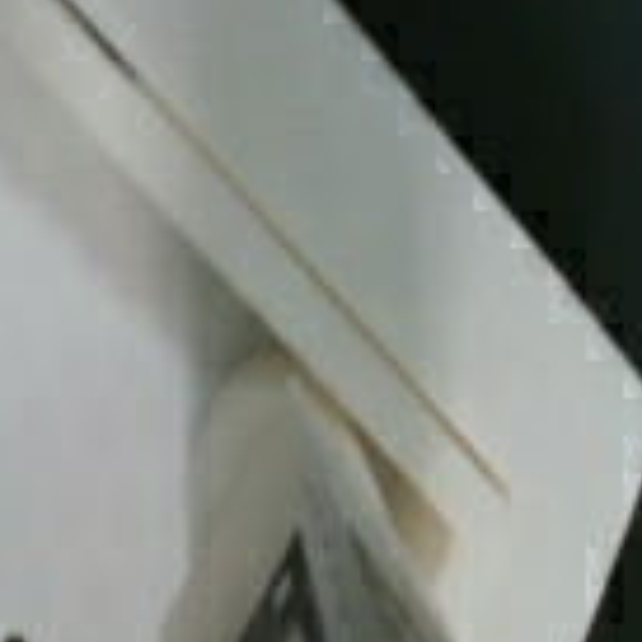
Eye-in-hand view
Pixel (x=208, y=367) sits 133 millimeters from the camera.
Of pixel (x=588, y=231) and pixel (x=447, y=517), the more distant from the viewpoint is pixel (x=588, y=231).
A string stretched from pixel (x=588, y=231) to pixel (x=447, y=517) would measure 52 millimeters.
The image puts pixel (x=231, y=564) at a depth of 101 millimeters.
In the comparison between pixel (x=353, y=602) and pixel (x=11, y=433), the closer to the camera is pixel (x=353, y=602).
